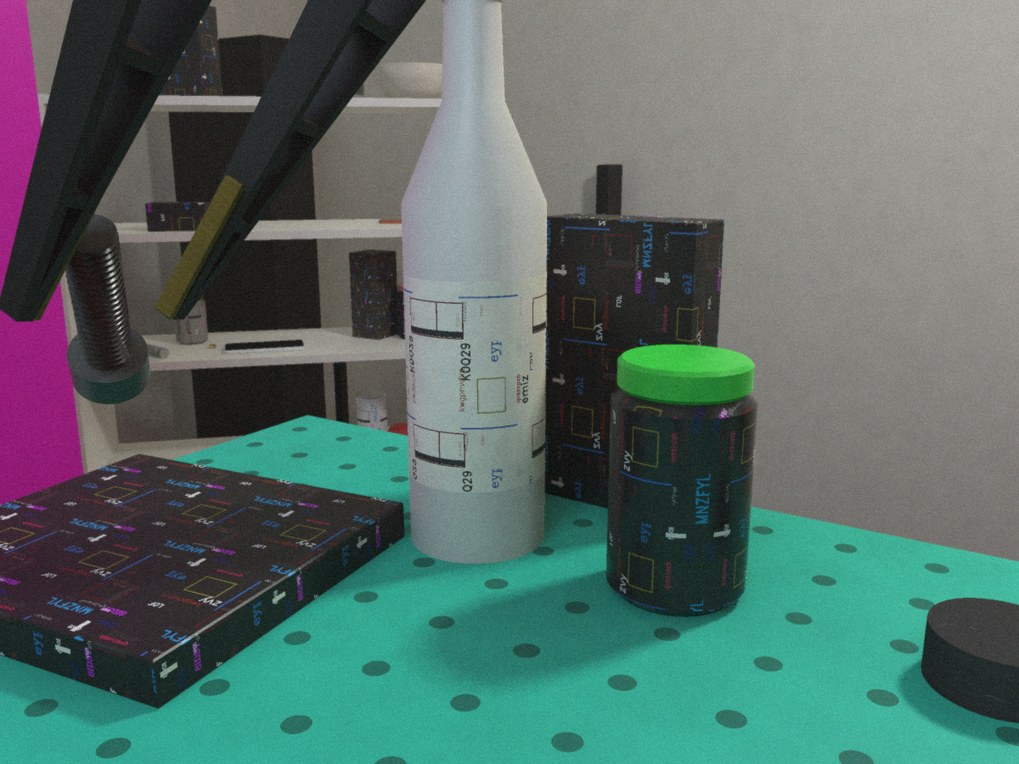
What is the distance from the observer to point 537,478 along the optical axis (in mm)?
493

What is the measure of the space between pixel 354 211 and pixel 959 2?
222.7 cm

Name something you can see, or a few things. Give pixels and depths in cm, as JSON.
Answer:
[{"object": "bolt", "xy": [104, 321], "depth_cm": 20.9}]

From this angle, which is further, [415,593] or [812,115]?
[812,115]

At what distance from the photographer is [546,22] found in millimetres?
3037

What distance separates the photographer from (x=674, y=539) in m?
0.413

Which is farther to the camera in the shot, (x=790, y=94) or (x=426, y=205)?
(x=790, y=94)

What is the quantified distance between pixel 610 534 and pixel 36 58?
2.849 m

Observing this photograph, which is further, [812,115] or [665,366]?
[812,115]

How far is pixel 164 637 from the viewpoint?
0.368m

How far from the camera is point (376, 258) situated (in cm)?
193.8

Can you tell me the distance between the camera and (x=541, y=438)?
492 millimetres

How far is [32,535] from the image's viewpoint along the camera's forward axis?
46.7 cm

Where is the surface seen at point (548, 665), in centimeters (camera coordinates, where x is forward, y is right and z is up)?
(38.8, 1.6, -12.1)

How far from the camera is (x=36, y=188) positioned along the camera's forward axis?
176 millimetres

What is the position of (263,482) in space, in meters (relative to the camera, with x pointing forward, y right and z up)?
(0.542, -0.146, -0.060)

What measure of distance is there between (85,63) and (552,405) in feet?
1.378

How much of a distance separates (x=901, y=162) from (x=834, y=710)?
98.55 inches
